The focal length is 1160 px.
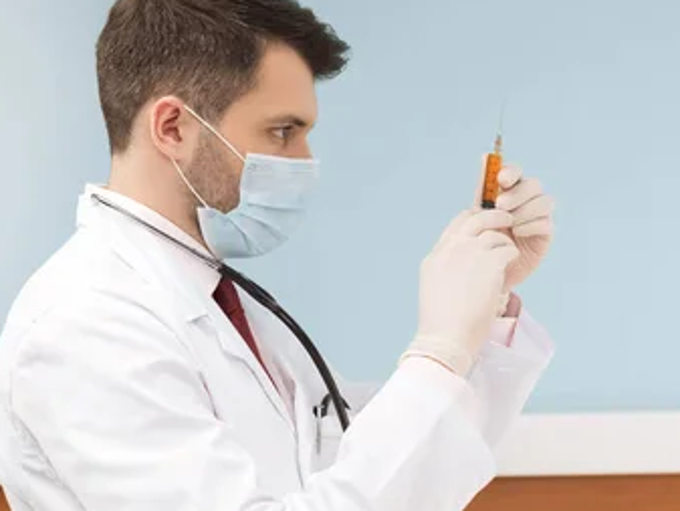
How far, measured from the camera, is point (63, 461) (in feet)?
3.40

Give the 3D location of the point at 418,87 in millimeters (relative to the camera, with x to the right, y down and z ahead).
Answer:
(137, -291, 2027)

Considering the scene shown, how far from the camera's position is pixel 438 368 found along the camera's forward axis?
3.58 ft

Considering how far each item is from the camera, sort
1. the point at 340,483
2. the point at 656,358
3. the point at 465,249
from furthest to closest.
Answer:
the point at 656,358 > the point at 465,249 > the point at 340,483

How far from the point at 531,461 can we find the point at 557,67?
68cm

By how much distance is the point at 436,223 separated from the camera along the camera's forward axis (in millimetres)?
2012

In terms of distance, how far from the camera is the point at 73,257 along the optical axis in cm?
119

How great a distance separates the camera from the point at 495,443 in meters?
1.33

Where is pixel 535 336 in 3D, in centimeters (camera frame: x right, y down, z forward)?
(24, 10, 141)

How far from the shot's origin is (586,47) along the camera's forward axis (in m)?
2.02

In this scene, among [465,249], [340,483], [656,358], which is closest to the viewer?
[340,483]

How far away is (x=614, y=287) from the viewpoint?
200 centimetres

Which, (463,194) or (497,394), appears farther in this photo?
(463,194)

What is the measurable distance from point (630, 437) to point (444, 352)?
93cm

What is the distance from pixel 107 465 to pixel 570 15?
4.34ft

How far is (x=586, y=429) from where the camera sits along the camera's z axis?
1.93 m

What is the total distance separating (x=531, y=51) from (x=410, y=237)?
0.39m

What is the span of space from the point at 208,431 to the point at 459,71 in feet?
3.76

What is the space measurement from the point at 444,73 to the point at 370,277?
0.38 meters

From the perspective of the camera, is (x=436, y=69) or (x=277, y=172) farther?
(x=436, y=69)

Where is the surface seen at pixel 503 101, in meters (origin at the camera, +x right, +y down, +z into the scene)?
(0.29, -0.27, 2.02)

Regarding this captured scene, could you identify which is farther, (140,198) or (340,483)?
(140,198)

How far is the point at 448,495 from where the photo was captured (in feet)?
3.48
